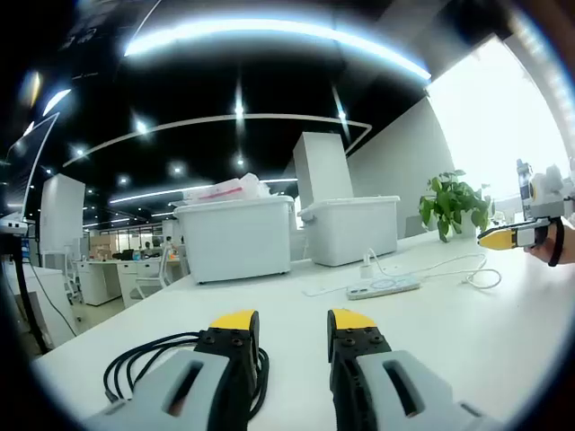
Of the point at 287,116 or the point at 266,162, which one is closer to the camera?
the point at 287,116

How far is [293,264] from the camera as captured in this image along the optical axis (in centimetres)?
89.0

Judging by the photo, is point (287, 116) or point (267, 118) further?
point (267, 118)

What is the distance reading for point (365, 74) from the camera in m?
1.911

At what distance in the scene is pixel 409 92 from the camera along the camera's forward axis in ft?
6.756

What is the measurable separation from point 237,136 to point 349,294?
3.620m

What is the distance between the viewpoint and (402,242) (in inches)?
37.68

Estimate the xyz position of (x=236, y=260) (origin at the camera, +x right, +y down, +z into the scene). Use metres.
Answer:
(-0.196, 0.144, 0.615)

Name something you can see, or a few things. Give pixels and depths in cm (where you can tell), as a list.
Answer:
- black cable (146, 347)
- white flat charger (384, 287): 31.1 cm
- potted plant (454, 205): 60.2 cm
- white desk (449, 341)

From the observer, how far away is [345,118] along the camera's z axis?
2.818 meters

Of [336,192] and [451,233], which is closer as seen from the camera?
[451,233]

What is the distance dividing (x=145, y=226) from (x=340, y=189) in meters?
5.902

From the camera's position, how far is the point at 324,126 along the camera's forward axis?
3273 millimetres

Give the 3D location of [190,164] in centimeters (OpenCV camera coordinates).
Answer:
(-243.0, -125.7, 381.4)

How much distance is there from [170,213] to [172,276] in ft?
14.549

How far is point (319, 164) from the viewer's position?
296.2 cm

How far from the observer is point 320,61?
5.730 feet

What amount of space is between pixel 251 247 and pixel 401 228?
2.975 m
